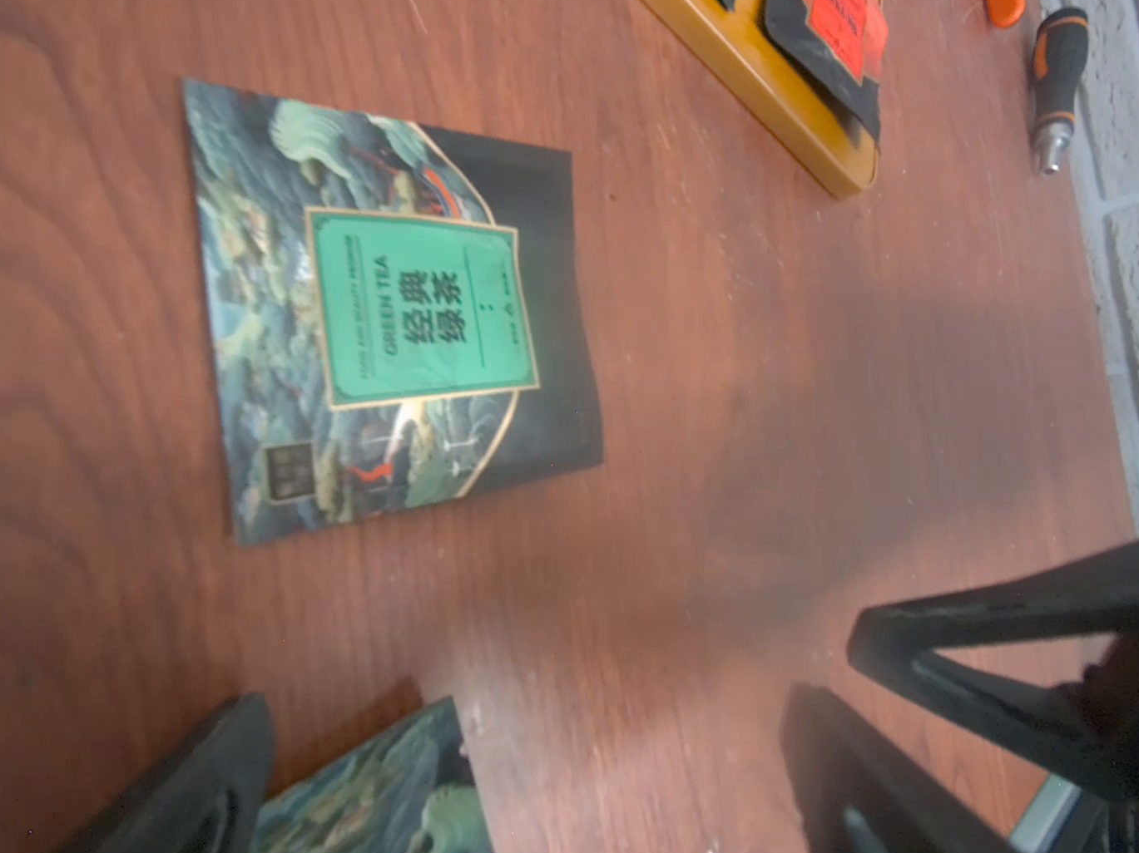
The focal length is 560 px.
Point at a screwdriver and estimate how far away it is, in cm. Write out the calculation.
Pixel: (1062, 32)
Edge pixels: (1041, 172), (1068, 7)
Size in pixels = √((1068 − 1041)² + (172 − 7)²) = 167 px
Real size ≈ 14.2 cm
Depth = focal length × real size / size in pixels = 560 × 14.2 / 167 = 47.6 cm
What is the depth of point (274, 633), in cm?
10.3
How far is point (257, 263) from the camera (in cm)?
10.7
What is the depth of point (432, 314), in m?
0.12
